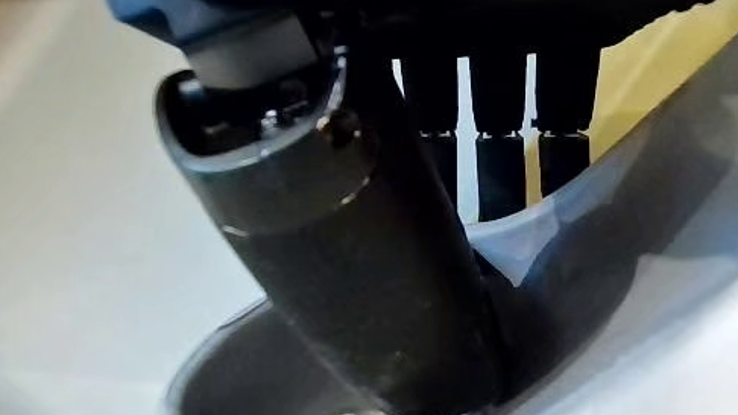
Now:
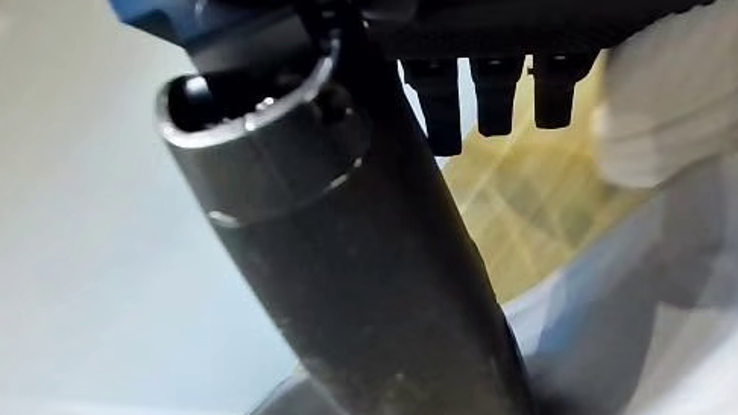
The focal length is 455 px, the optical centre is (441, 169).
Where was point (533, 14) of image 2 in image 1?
on the gripper
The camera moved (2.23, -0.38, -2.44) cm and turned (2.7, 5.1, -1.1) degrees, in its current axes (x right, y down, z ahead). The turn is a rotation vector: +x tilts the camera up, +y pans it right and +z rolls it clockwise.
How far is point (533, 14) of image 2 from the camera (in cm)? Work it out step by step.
Same point in image 1: it moves with the camera, so can't triangulate
Estimated depth ≈ 6.0 cm
